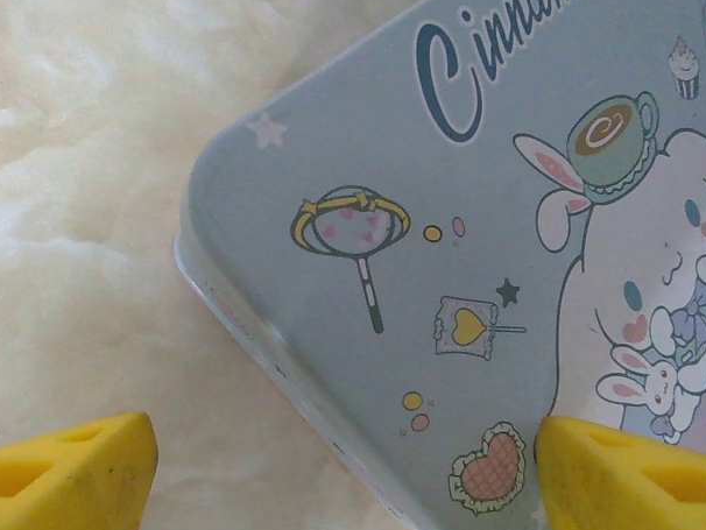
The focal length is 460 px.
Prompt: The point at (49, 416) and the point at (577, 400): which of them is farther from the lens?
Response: point at (49, 416)

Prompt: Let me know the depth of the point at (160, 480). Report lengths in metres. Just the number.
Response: 0.129

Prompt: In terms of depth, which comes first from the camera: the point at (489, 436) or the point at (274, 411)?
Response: point at (489, 436)

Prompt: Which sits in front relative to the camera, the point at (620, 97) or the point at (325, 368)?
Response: point at (325, 368)

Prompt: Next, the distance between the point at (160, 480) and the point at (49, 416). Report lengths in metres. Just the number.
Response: 0.035

